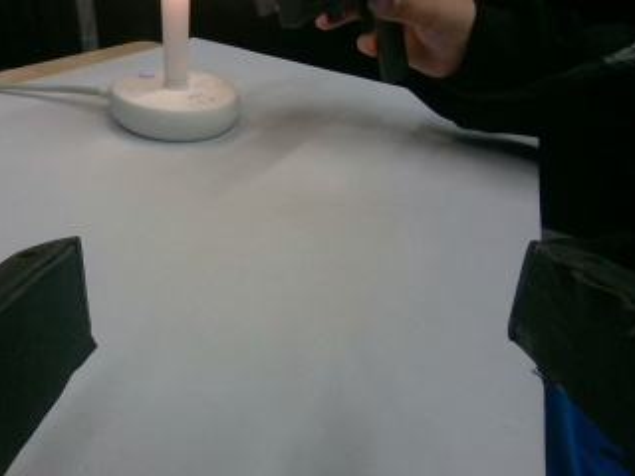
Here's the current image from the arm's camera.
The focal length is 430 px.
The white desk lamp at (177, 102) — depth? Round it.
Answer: I'd say 37 centimetres.
